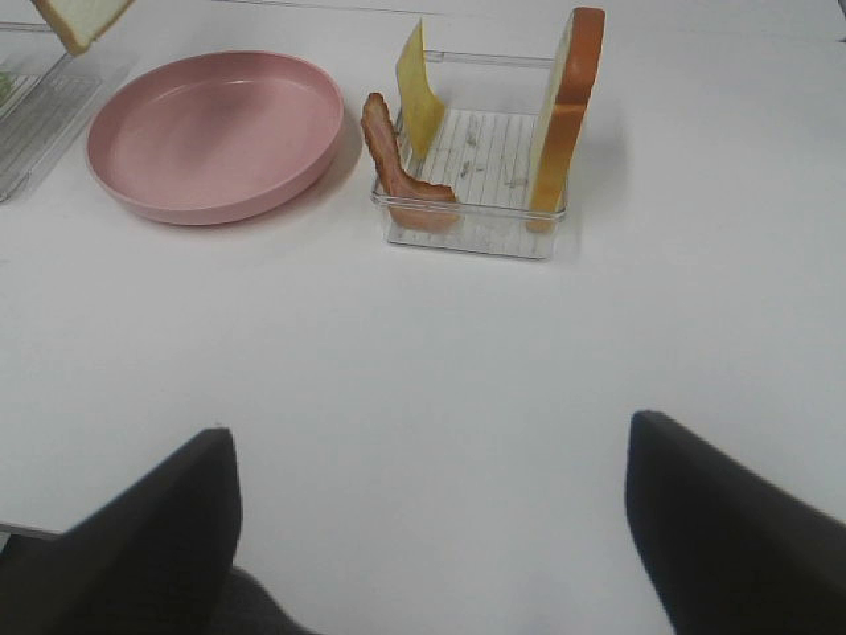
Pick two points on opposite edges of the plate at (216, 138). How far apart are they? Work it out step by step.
Actual size ≈ 19.9 cm
Edges: (89, 138), (339, 138)
Size in the image = 339 − 89 = 250 px
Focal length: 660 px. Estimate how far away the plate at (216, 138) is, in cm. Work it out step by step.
Distance = focal length × actual size / size in the image = 660 × 19.9 / 250 = 52.5 cm
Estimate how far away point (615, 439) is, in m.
0.379
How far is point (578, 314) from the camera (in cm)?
43.8
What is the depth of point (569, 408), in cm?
39.3
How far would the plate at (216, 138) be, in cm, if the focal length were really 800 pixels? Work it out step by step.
Distance = focal length × actual size / size in the image = 800 × 19.9 / 250 = 63.7 cm
